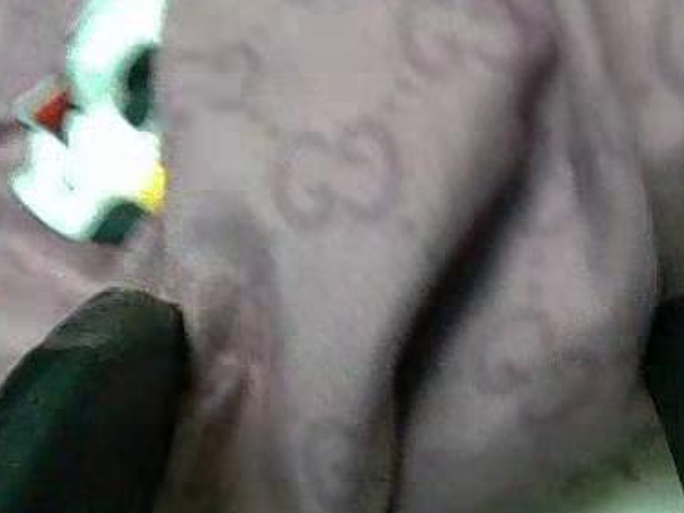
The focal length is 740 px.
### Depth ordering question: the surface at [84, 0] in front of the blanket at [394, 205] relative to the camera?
No

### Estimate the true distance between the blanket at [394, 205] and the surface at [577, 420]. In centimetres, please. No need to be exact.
3 cm

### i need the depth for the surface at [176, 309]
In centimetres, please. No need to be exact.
10 cm

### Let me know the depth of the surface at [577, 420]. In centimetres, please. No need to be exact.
9 cm

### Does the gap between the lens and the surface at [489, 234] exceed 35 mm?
Yes

